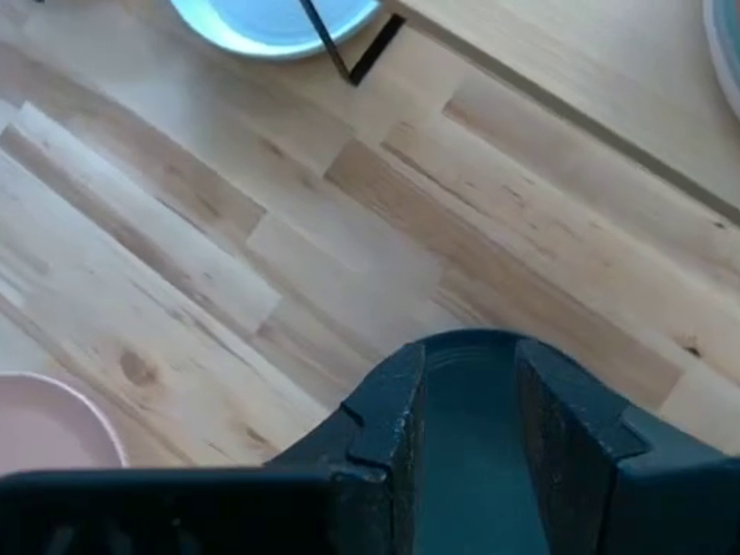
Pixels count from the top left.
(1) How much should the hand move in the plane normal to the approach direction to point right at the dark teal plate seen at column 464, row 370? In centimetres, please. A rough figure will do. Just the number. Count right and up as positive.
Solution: (2, -12)
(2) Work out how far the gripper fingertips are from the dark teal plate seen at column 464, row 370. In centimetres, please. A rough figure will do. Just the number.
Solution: 23
